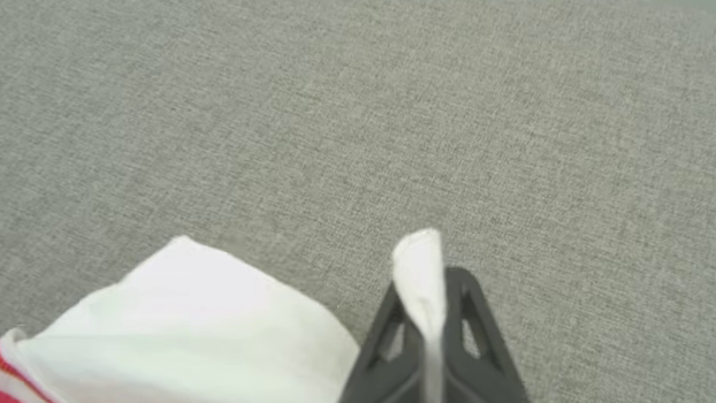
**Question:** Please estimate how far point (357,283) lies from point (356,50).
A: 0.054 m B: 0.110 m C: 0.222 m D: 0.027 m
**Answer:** B

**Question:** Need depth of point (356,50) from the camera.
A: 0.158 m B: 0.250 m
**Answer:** B

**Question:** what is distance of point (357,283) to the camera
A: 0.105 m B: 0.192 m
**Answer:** B

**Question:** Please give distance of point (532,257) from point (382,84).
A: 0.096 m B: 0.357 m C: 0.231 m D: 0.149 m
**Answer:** A

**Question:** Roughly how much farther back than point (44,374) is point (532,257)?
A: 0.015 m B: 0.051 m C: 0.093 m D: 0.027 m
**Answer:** B

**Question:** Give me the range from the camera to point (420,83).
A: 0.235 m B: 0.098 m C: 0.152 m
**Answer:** A

